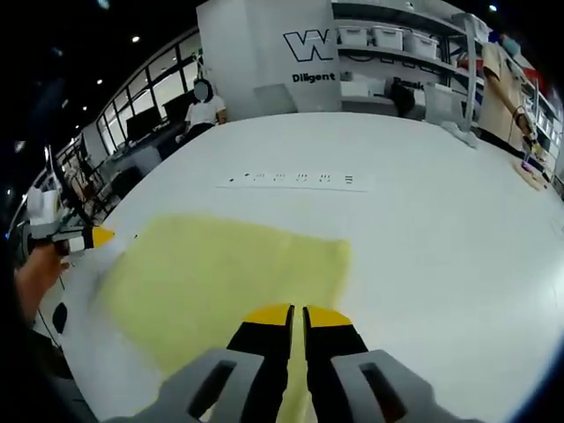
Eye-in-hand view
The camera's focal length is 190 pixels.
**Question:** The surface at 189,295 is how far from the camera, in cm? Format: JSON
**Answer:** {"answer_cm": 18.0}

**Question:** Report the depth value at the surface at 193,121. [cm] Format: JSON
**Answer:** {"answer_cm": 162.2}

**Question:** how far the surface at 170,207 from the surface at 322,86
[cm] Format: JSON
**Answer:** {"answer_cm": 231.9}

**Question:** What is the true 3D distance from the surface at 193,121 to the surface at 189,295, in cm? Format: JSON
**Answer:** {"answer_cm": 211.4}

